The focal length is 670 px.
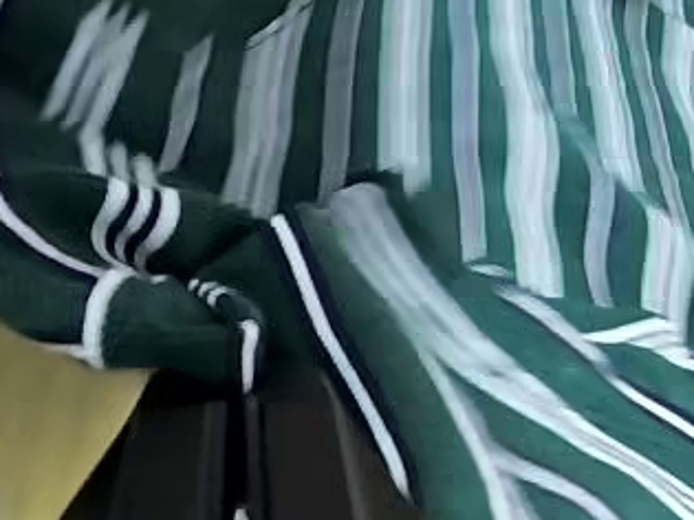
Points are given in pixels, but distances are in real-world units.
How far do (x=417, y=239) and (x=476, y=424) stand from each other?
0.042 meters

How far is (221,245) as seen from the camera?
0.388ft

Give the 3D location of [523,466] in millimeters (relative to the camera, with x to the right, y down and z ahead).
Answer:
(33, 39, 130)

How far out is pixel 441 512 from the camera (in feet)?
0.380

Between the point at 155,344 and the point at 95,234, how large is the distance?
0.084 ft

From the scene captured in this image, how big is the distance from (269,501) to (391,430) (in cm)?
5.5

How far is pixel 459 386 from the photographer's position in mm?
130

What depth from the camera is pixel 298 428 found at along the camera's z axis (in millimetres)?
71

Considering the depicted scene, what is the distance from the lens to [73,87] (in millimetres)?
125

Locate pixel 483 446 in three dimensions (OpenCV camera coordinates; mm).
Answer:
(25, 34, 126)

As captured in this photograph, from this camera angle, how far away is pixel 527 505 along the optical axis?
5.00 inches

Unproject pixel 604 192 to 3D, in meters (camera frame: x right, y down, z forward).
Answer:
(0.072, -0.019, 0.205)

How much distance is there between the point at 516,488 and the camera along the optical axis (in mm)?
127

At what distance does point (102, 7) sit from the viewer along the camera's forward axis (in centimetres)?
14.1

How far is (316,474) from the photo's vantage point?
66 mm

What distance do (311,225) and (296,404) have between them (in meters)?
0.062
